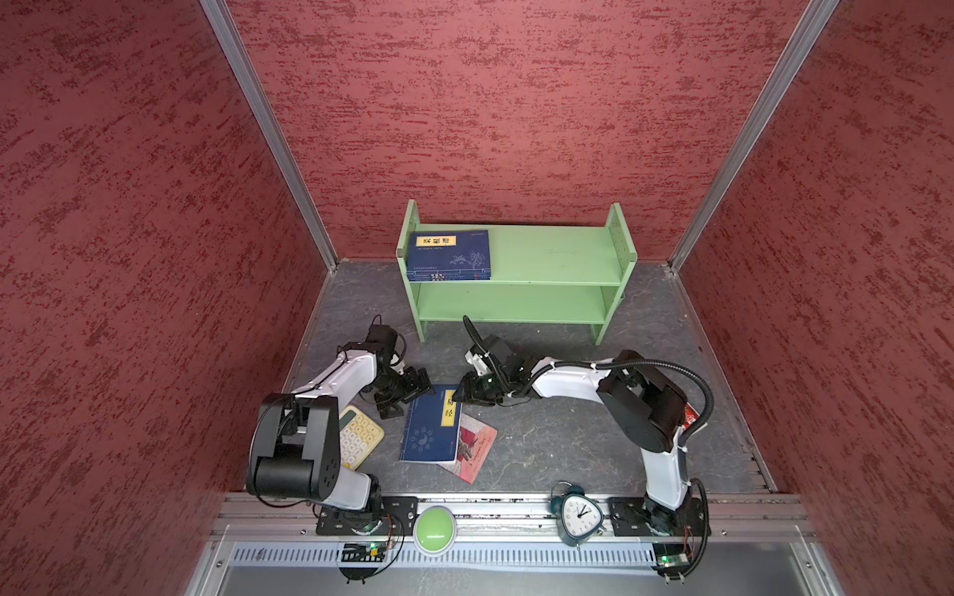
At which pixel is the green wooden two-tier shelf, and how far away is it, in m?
(537, 274), 0.820 m
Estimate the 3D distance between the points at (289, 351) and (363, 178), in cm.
53.8
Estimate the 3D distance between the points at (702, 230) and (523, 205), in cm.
57.4
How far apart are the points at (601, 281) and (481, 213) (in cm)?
46.5
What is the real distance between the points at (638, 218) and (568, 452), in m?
0.730
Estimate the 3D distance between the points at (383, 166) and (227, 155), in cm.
35.3
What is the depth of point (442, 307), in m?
0.946
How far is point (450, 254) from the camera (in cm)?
82.2
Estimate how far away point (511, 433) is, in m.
0.871
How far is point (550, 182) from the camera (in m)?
1.028
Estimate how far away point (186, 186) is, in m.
0.658
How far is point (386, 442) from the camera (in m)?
0.853
